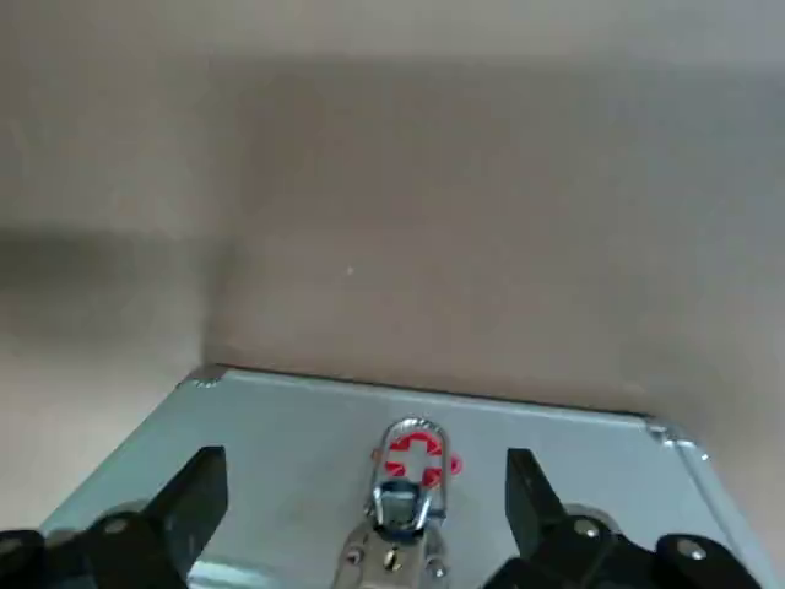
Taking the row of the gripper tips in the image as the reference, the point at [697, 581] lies below it.
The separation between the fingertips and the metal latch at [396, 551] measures 0.030 meters.
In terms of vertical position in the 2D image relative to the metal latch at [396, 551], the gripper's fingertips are further up.
